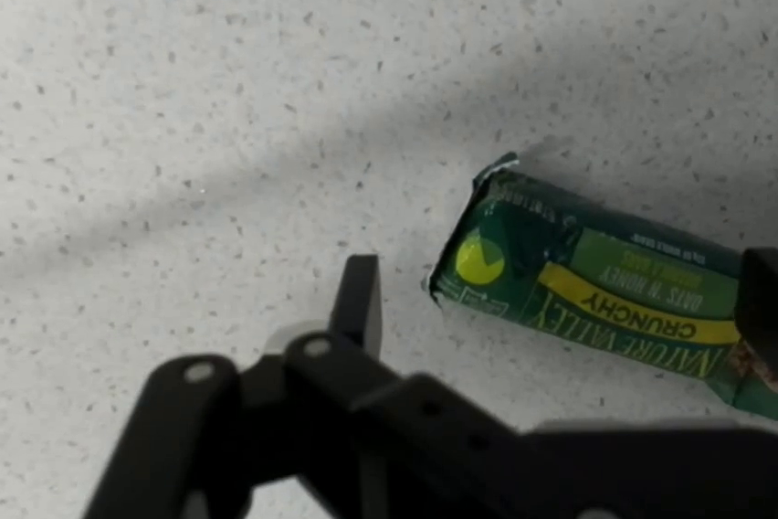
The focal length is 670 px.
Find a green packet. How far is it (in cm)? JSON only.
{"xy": [592, 283], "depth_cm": 19.0}
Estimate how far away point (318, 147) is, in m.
0.20
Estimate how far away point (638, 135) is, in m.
0.20
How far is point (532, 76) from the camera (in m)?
0.19
